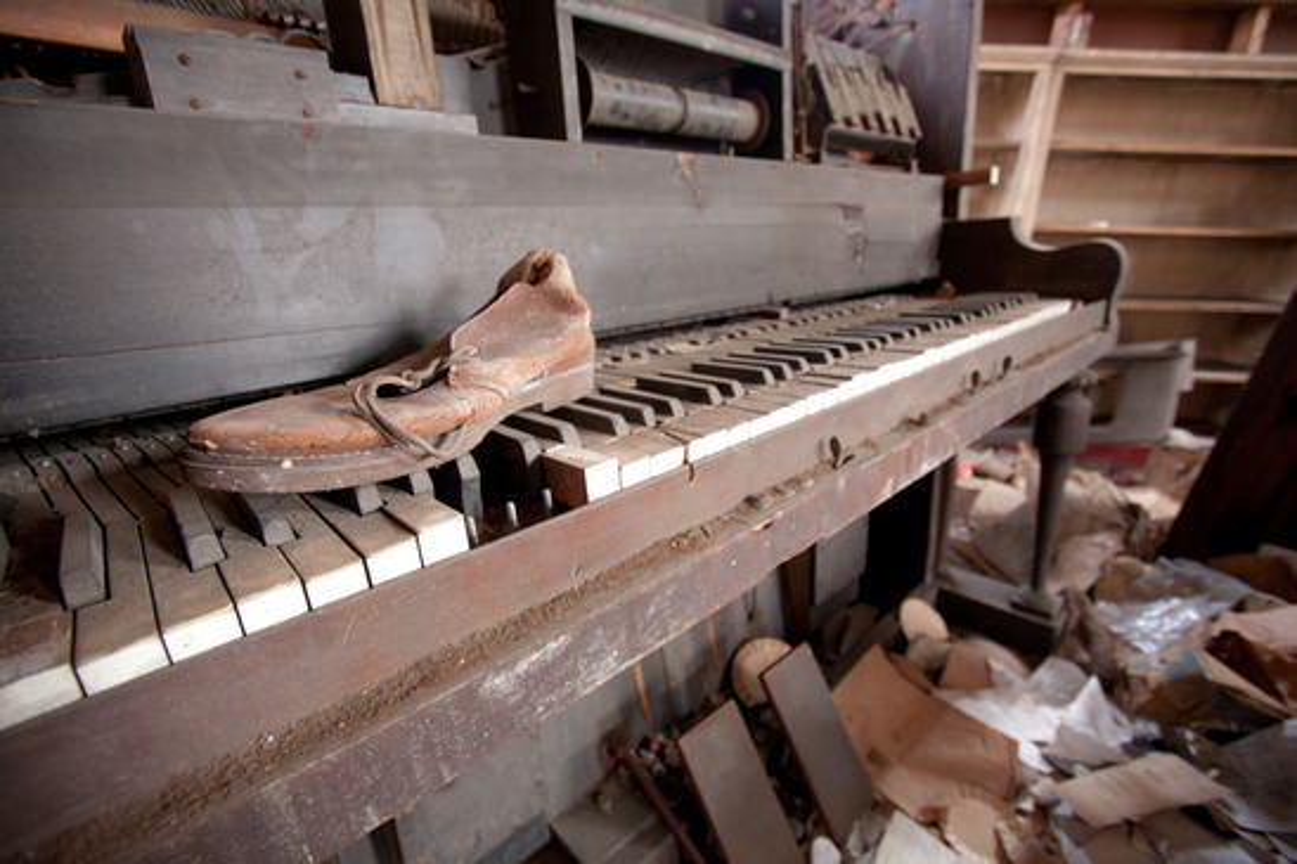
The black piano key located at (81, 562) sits 0.374 m from the camera.
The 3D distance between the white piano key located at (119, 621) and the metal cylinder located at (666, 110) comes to 0.848 m.
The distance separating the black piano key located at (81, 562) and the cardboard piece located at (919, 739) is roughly 1.175 m.
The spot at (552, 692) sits 0.443 m from the camera.
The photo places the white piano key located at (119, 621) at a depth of 0.346 m.
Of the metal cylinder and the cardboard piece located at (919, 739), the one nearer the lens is the metal cylinder.
